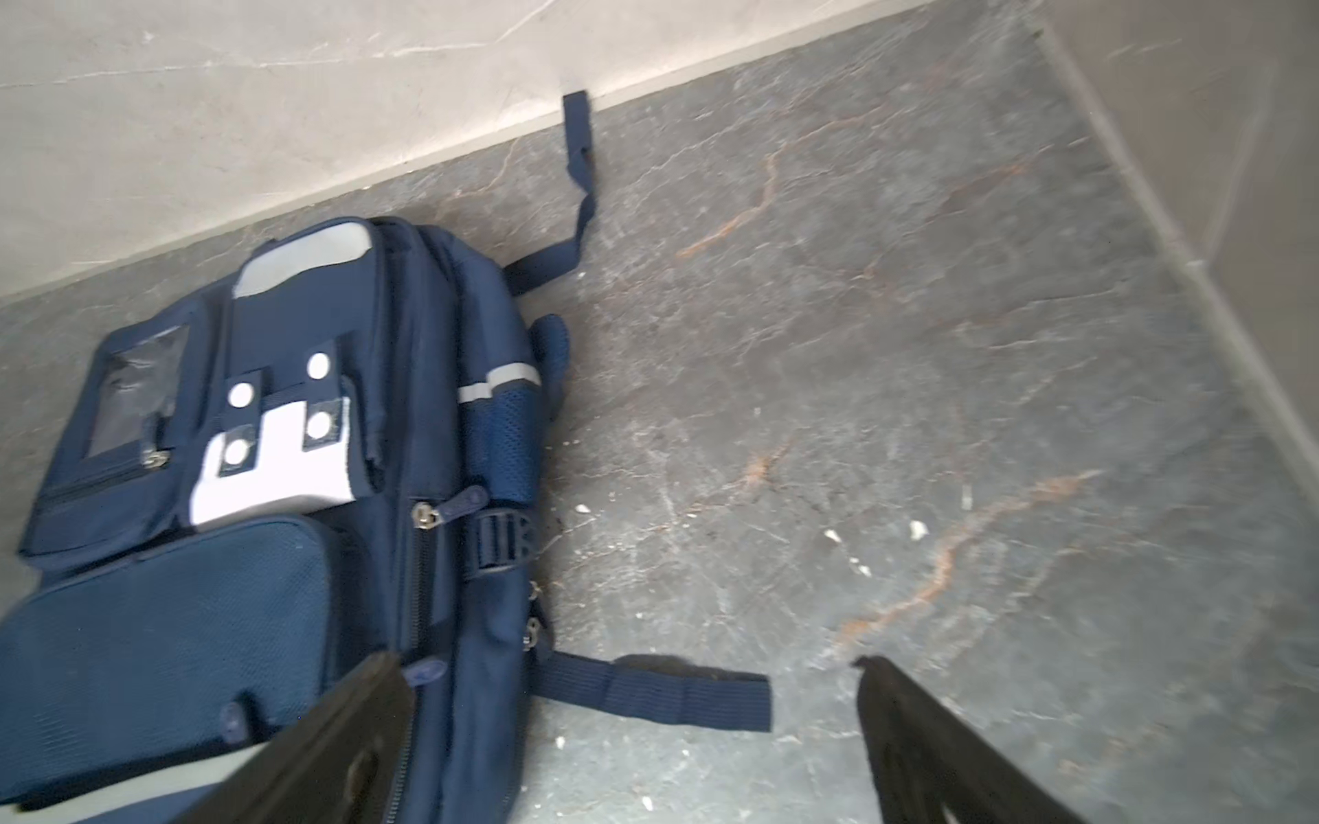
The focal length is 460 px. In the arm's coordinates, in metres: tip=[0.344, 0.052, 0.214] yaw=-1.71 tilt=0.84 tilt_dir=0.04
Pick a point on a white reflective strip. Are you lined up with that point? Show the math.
White reflective strip: pixel (341, 242)
Spot straight below the gripper: (708, 627)
Error right in the image ≈ -0.223 m
Error up in the image ≈ 0.216 m
Image right, in the arm's axes = (cos(yaw), sin(yaw)) = (cos(-1.71), sin(-1.71)) = (-0.139, -0.990)
Image up, in the arm's axes = (-sin(yaw), cos(yaw)) = (0.990, -0.139)
Move = error right × image right + error up × image up = -0.223 × (-0.139, -0.990) + 0.216 × (0.990, -0.139) = (0.245, 0.191) m
Target = tip + move = (0.344, 0.052) + (0.245, 0.191) = (0.589, 0.243) m
Length of the move = √(0.245² + 0.191²) = 0.311 m
Lined up (within 0.02 m)? 0.311 ≥ 0.02, so no
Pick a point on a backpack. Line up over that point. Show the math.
Backpack: pixel (286, 505)
Spot straight below the gripper: (708, 627)
Error right in the image ≈ -0.211 m
Error up in the image ≈ 0.054 m
Image right, in the arm's axes = (cos(yaw), sin(yaw)) = (cos(-1.71), sin(-1.71)) = (-0.139, -0.990)
Image up, in the arm's axes = (-sin(yaw), cos(yaw)) = (0.990, -0.139)
Move = error right × image right + error up × image up = -0.211 × (-0.139, -0.990) + 0.054 × (0.990, -0.139) = (0.083, 0.201) m
Target = tip + move = (0.344, 0.052) + (0.083, 0.201) = (0.427, 0.253) m
Length of the move = √(0.083² + 0.201²) = 0.217 m
Lined up before moving (within 0.02 m)? 0.217 ≥ 0.02, so no
